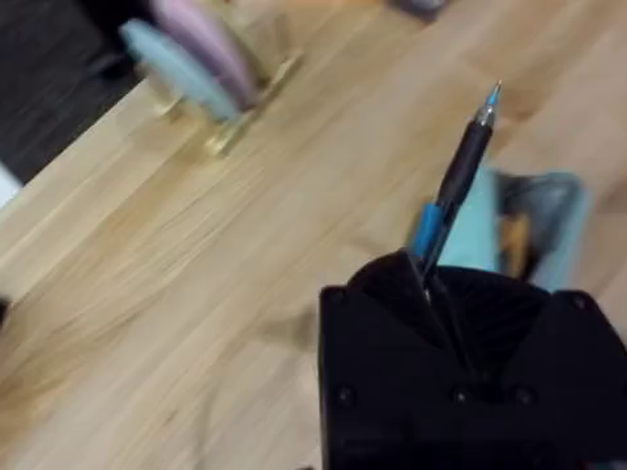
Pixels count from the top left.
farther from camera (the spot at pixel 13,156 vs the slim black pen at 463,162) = spot at pixel 13,156
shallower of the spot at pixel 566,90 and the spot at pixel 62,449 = spot at pixel 62,449
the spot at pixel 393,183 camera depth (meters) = 0.424
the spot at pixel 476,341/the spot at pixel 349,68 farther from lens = spot at pixel 349,68
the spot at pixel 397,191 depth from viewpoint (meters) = 0.422
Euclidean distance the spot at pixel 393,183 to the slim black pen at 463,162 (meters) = 0.232
